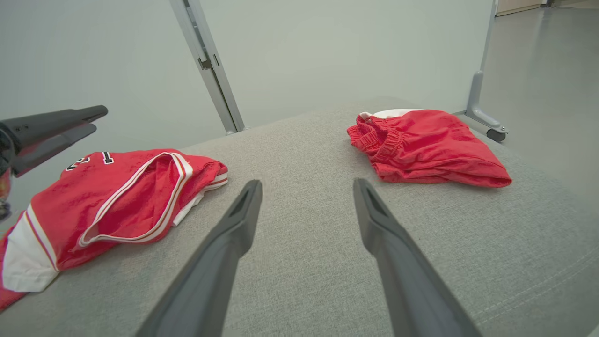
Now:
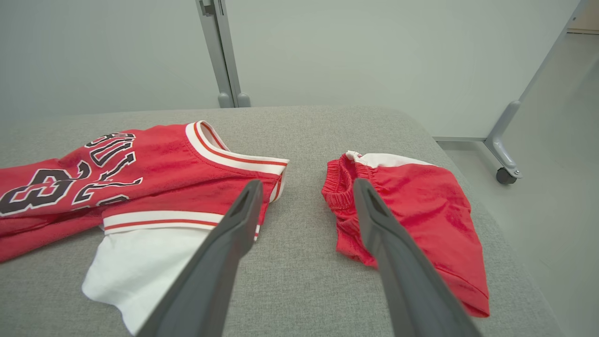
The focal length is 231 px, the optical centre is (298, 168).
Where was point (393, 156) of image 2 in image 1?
[395, 110]
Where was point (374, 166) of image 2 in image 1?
[384, 117]
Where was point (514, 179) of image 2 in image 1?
[504, 134]
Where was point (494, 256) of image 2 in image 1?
[500, 155]
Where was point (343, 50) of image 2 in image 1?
[322, 69]
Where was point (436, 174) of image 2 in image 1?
[432, 114]
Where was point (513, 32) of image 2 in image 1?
[453, 18]
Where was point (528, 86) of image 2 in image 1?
[483, 56]
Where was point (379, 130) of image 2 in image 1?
[375, 108]
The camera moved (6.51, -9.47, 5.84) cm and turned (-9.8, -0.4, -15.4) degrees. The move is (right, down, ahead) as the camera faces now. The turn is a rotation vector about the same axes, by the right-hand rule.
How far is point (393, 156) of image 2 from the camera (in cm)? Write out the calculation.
Same point in image 1: (395, 110)
Lens distortion: small
Without the rotation = (395, 110) rotated by (9.8, 0.4, 15.4) degrees = (420, 96)
Disparity in y = 96 - 156 = -60 px
Pixels from centre = 96 - 168 = -72 px
Depth = (focal length * move down - pixels from centre * move ahead) / disparity = (231 * (-9.47) - (-72) * 5.84) / (-60) = (-2187.57 - (-420.48)) / (-60) = -1767.09 / (-60) = 29.5 cm
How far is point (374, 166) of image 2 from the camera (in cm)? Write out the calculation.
Same point in image 1: (384, 117)
Lens distortion: small
Without the rotation = (384, 117) rotated by (9.8, 0.4, 15.4) degrees = (406, 101)
Disparity in y = 101 - 166 = -65 px
Pixels from centre = 101 - 168 = -67 px
Depth = (focal length * move down - pixels from centre * move ahead) / disparity = (231 * (-9.47) - (-67) * 5.84) / (-65) = (-2187.57 - (-391.28)) / (-65) = -1796.29 / (-65) = 27.6 cm
